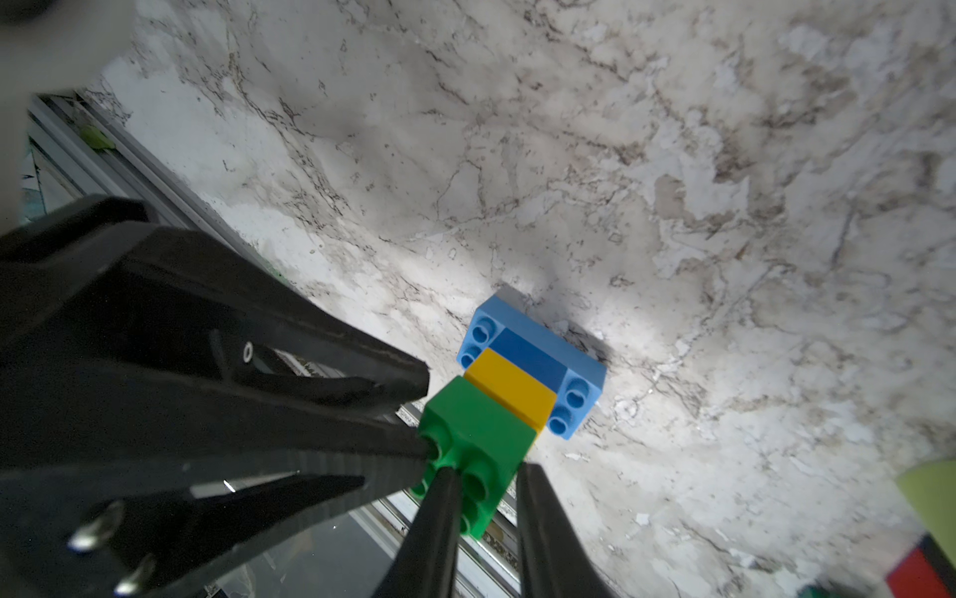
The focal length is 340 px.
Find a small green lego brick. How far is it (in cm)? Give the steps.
Pixel: (479, 439)
Opposite edges: (418, 431), (510, 481)
Span in the image = √((510 - 418)² + (481 - 431)²) = 105 px
True span ≈ 2.8 cm
Distance from the camera = focal length · true span / span in the image = 340 · 2.8 / 105 = 9.1 cm
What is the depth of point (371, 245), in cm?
19.7
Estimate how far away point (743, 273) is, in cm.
12.3
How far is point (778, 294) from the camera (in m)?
0.120
